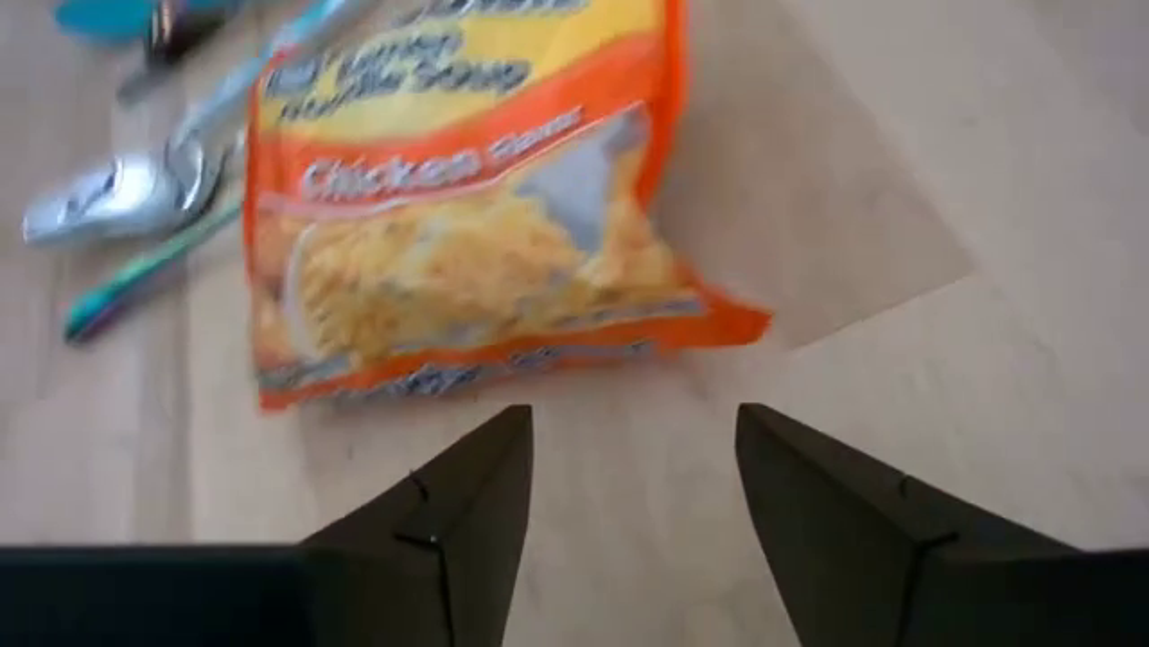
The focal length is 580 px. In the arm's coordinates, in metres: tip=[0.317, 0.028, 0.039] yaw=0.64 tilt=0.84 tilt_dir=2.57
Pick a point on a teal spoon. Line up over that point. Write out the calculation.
Teal spoon: at (101, 304)
Going straight down, the gripper lands at: (678, 460)
Error right in the image ≈ -0.224 m
Error up in the image ≈ 0.071 m
Image right, in the arm's axes = (cos(yaw), sin(yaw)) = (cos(0.64), sin(0.64)) = (0.802, 0.597)
Image up, in the arm's axes = (-sin(yaw), cos(yaw)) = (-0.597, 0.802)
Move = error right × image right + error up × image up = -0.224 × (0.802, 0.597) + 0.071 × (-0.597, 0.802) = (-0.222, -0.077) m
New position = tip + move = (0.317, 0.028) + (-0.222, -0.077) = (0.095, -0.049) m
Distance to move = √((-0.222)² + (-0.077)²) = 0.235 m
Already lined up (within 0.02 m)? 0.235 ≥ 0.02, so no
